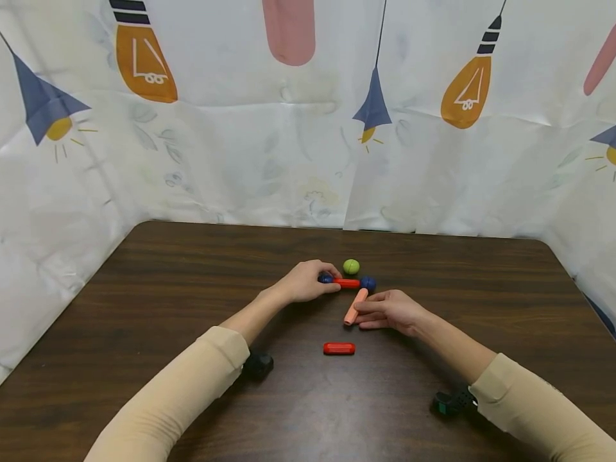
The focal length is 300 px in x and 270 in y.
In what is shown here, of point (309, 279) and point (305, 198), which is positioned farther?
point (305, 198)

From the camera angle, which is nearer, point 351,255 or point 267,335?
point 267,335

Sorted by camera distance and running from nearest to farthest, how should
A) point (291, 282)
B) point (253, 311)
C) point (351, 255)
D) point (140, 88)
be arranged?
1. point (253, 311)
2. point (291, 282)
3. point (140, 88)
4. point (351, 255)

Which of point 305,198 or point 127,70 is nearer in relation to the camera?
point 127,70

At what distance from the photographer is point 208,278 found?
633 mm

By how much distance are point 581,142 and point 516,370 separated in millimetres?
529

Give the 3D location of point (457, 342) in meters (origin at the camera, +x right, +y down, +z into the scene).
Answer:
(0.216, 0.181, 0.405)

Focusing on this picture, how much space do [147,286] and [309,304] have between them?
1.029 ft

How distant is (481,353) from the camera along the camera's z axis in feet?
1.265

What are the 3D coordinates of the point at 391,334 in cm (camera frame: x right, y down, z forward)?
(14.9, 20.7, 51.7)

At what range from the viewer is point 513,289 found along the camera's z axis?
564 millimetres

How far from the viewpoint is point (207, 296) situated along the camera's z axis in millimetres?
597

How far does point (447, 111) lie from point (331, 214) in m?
0.352

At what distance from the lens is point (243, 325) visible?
430mm

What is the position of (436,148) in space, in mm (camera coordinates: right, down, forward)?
(260, -186, 570)

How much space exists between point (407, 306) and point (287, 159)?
1.288 ft

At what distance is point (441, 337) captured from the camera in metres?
0.424

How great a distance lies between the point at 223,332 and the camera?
16.31 inches

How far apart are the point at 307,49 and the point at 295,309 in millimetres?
493

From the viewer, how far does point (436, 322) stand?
0.430 metres

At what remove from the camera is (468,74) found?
0.427m

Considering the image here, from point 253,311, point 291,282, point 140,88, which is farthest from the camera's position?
point 140,88

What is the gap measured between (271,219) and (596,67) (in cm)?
67.6
